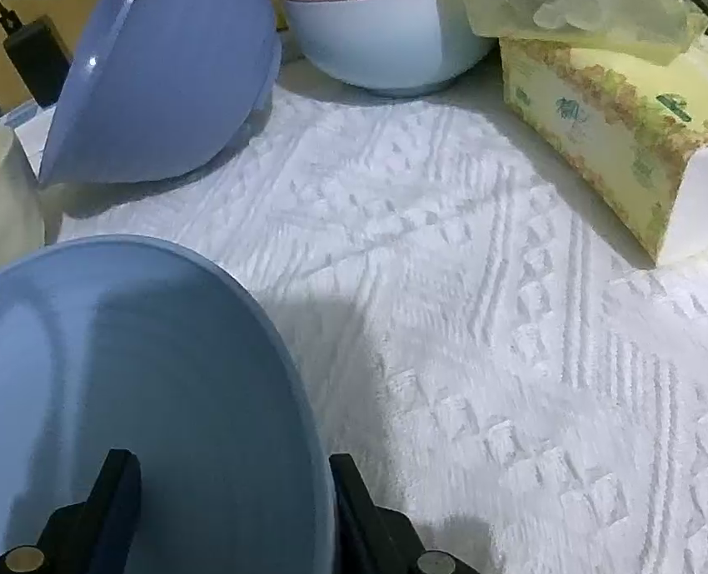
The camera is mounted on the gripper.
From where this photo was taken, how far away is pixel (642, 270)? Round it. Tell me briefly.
Somewhere near 0.16 m.
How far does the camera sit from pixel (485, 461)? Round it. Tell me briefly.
Depth: 0.13 m.
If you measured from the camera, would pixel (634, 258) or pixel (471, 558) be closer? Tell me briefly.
Pixel (471, 558) is in front.
